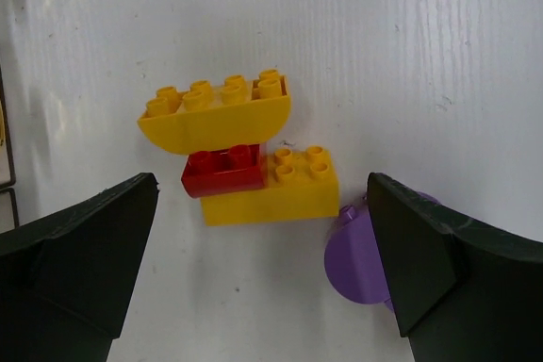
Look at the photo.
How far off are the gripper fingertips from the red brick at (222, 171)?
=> About 15 millimeters
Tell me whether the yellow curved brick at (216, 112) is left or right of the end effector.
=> Left
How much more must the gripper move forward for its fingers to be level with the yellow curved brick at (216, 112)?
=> About 20 millimeters
